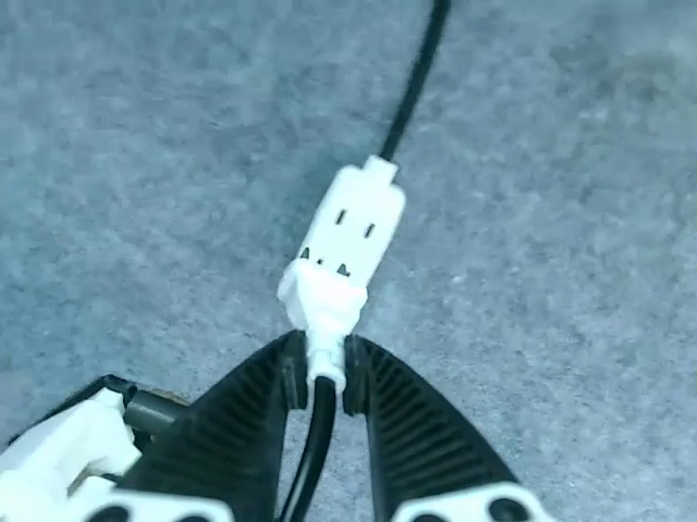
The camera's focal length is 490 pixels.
| the outlet socket near <358, 223> vs the surface at <353, 491> closest | the outlet socket near <358, 223> |
| the surface at <317, 72> vs the surface at <439, 364> closest | the surface at <317, 72> |
| the surface at <241, 429> vs the surface at <661, 226> closest | the surface at <241, 429> |
| the surface at <142, 349> vs the surface at <353, 236> closest | the surface at <353, 236> |
| the surface at <353, 491> / the surface at <241, 429> distance | 177 mm |
| measured distance the outlet socket near <358, 223> to the surface at <439, 364> | 85 mm |
